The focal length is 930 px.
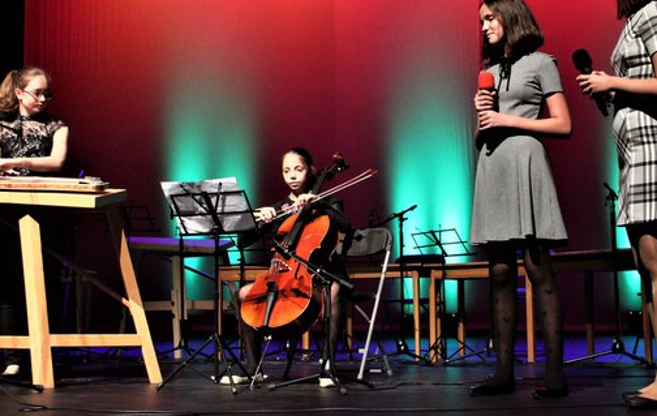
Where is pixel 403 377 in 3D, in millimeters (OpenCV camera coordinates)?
(355, 802, 4440)

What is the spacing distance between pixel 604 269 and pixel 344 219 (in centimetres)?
195

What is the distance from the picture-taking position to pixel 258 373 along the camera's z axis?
403 centimetres

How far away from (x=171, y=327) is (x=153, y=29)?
9.31ft

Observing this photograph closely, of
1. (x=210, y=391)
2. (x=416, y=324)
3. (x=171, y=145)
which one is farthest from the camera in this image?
(x=171, y=145)

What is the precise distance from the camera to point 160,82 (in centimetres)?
878

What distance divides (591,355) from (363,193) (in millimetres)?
3696

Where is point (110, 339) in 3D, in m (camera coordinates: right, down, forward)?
(-0.94, 0.57, 4.04)

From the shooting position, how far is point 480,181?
3421 mm

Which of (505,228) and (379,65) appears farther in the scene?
(379,65)

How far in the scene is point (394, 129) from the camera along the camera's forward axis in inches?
348

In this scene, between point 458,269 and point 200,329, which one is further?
point 200,329

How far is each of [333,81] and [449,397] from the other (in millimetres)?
5800

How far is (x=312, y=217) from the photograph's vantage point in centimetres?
424

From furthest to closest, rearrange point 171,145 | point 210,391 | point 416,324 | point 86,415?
point 171,145, point 416,324, point 210,391, point 86,415

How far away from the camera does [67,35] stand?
8650 mm

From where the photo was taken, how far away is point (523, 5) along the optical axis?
345 cm

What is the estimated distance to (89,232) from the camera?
28.7ft

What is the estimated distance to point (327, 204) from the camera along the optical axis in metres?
4.33

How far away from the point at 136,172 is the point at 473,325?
138 inches

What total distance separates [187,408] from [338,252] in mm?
1723

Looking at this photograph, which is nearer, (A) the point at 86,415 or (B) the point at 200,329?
(A) the point at 86,415

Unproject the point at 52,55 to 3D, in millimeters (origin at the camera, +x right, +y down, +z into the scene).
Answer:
(-2565, -1419, 8630)
